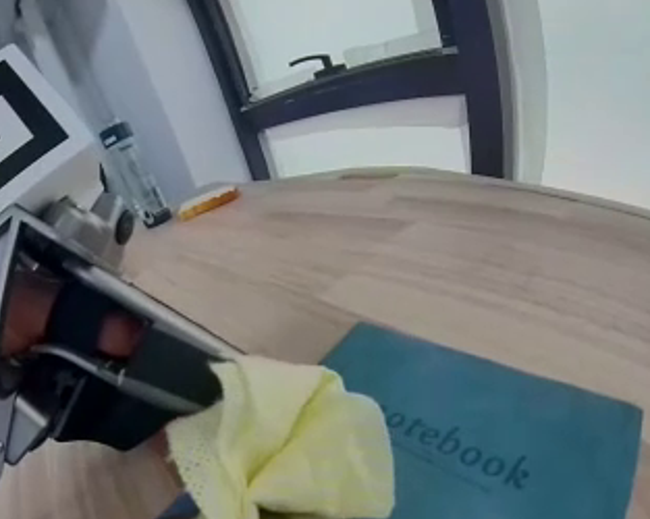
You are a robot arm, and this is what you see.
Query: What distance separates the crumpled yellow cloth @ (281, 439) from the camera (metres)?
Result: 0.079 m from the camera.
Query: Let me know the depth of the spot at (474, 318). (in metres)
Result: About 0.189 m from the camera.
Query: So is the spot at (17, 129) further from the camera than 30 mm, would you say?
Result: Yes.
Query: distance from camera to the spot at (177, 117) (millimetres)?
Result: About 1087 mm from the camera.
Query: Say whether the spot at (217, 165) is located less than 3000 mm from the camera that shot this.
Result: Yes.
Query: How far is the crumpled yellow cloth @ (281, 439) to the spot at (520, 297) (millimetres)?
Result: About 188 mm apart.
